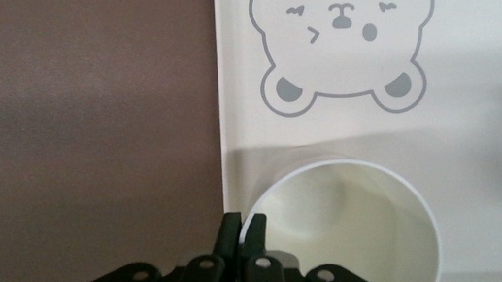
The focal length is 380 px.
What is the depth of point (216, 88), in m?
0.220
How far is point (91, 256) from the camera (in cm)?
22.9
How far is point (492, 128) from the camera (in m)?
0.214
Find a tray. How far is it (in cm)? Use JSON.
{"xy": [405, 46], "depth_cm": 21.3}
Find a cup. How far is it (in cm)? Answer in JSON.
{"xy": [338, 209], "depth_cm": 21.7}
